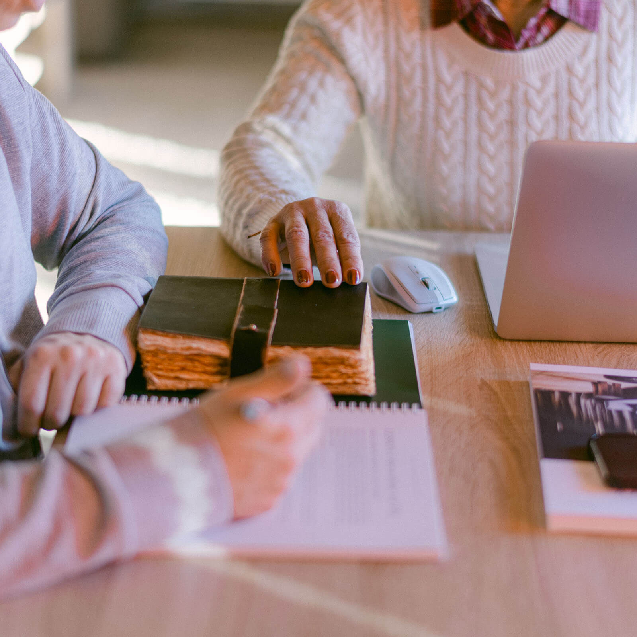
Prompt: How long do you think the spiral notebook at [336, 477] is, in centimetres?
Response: 28.6

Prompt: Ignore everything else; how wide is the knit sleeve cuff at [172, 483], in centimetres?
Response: 8.1

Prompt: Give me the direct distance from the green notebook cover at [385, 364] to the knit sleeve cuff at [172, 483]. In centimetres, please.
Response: 26.6

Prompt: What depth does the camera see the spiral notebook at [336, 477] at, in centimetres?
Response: 77.6

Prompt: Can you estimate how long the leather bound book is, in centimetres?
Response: 19.9

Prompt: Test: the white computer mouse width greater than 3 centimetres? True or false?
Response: True

